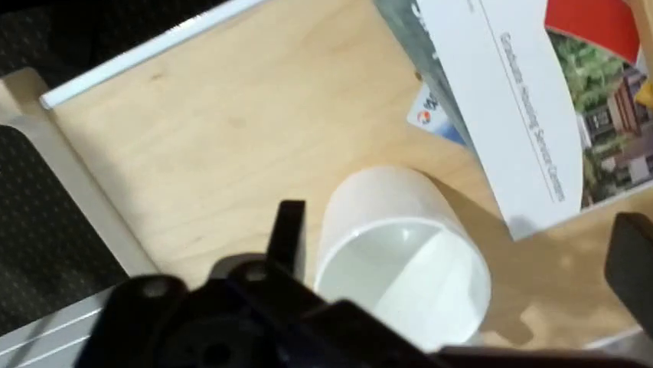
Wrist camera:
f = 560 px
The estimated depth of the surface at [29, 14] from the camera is 99.4 cm.
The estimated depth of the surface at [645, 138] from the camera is 36.1 cm.
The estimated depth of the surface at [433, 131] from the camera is 36.4 cm.
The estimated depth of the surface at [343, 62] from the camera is 34.7 cm.
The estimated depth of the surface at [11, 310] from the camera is 124.8 cm.
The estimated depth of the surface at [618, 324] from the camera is 42.5 cm.
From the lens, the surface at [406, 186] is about 33.3 cm away.
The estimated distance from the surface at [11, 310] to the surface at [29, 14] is 63.3 cm.
